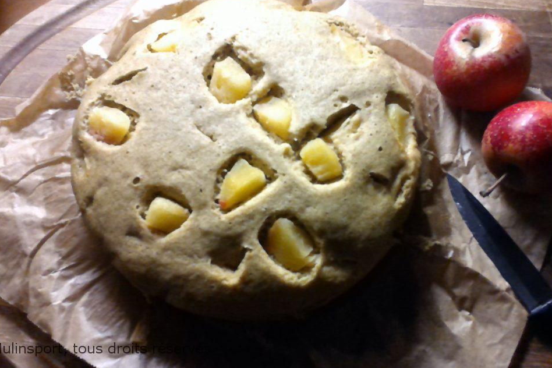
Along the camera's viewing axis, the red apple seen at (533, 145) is 47.7cm out.
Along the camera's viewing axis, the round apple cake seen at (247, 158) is 44.6cm out.
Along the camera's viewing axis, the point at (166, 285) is 43.6cm out.
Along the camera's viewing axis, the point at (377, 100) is 46.4cm out.
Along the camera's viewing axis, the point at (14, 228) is 48.5cm out.
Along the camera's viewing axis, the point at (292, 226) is 43.2cm out.
